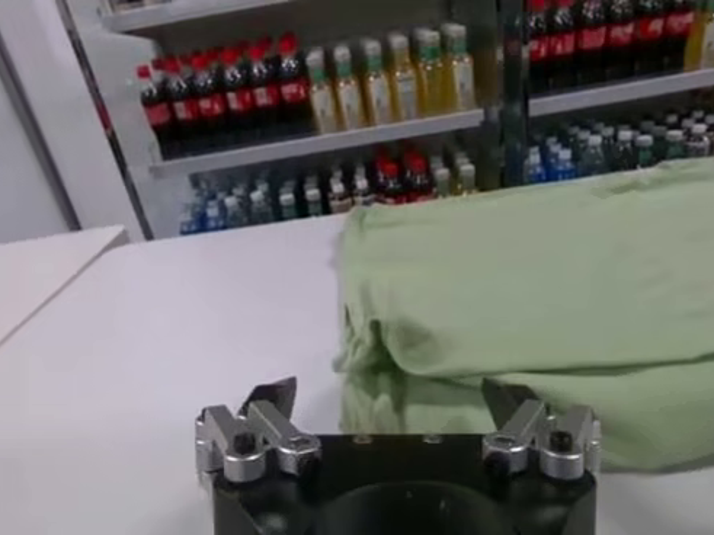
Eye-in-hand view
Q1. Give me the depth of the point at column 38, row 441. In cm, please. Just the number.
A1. 27.2

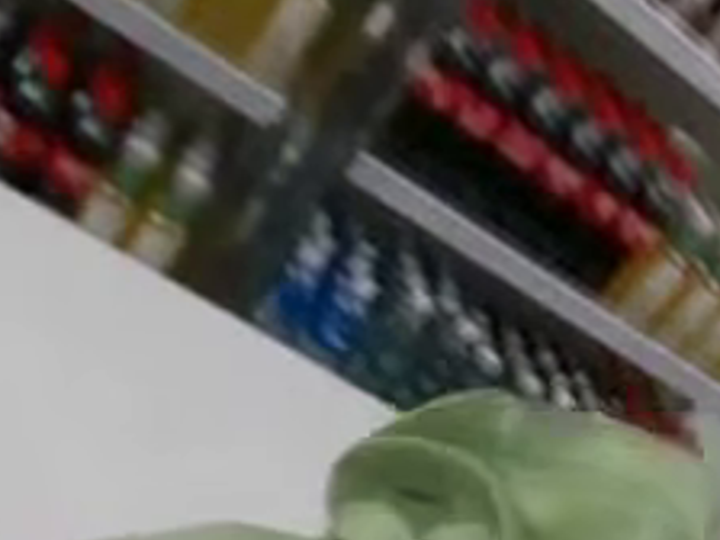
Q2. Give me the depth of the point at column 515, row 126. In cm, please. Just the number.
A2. 141.5

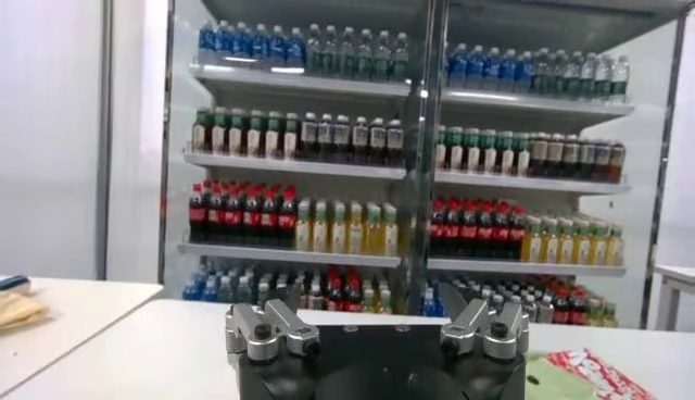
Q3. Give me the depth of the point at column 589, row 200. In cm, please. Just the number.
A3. 177.4

